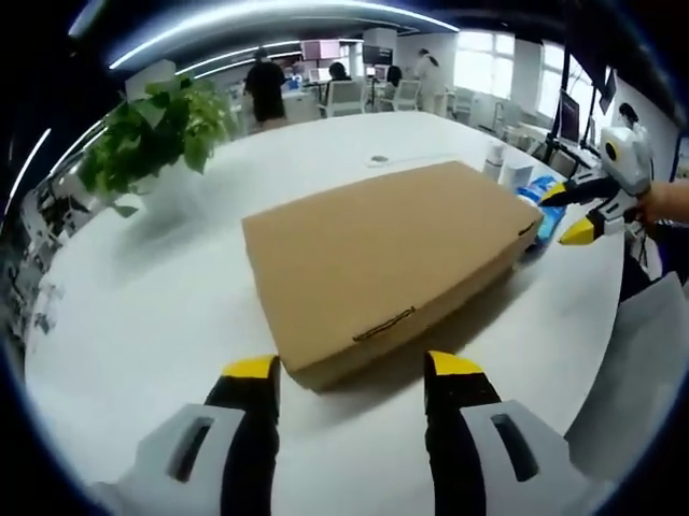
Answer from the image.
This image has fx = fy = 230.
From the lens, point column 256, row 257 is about 159 mm away.
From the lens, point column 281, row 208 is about 204 mm away.
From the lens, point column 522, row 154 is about 647 mm away.
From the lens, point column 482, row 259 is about 153 mm away.
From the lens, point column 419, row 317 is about 137 mm away.
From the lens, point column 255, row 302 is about 239 mm away.
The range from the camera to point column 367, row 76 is 2804 mm.
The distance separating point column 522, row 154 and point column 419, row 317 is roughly 926 mm.
